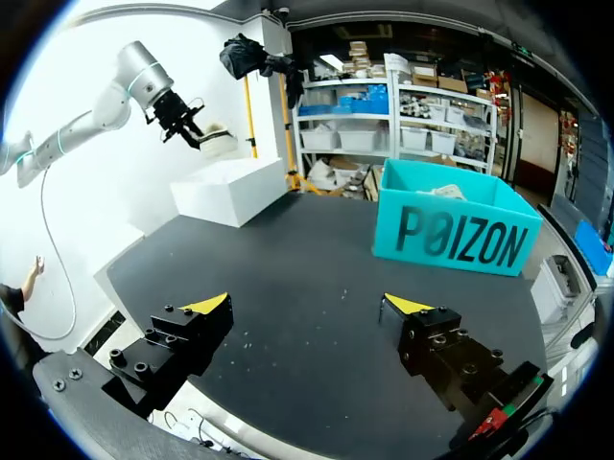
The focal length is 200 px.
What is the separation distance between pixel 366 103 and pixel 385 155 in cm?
63.4

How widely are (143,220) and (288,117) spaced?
181.8 centimetres

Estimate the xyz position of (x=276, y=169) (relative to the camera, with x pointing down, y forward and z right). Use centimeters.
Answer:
(-21.1, 70.9, -10.9)

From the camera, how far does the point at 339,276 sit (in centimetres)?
38.5

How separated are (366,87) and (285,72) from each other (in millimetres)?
956

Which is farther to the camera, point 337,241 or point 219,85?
point 219,85

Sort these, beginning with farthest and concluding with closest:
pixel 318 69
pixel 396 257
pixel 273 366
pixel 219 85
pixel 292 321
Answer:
pixel 318 69, pixel 219 85, pixel 396 257, pixel 292 321, pixel 273 366

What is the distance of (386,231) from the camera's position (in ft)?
1.26

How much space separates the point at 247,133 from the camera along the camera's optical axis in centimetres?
208.8

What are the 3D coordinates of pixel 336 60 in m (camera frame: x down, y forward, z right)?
(-2.391, 2.162, 0.424)

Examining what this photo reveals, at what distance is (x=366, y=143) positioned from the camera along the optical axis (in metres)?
2.04

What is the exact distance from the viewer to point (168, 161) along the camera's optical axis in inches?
51.60

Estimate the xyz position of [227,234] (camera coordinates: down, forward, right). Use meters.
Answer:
(0.021, 0.564, -0.232)

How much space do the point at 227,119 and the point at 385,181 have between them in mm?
1945

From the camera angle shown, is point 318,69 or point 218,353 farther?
point 318,69

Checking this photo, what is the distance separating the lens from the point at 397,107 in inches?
66.85

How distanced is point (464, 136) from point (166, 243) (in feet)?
8.56

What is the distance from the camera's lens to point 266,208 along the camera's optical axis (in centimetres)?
69.3

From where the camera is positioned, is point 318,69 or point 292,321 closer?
point 292,321

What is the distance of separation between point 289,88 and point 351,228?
195.2 cm

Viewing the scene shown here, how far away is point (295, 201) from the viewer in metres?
0.71

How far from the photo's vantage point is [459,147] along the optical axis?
5.263 ft

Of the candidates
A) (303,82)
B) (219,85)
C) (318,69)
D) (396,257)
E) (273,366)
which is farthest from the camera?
(318,69)
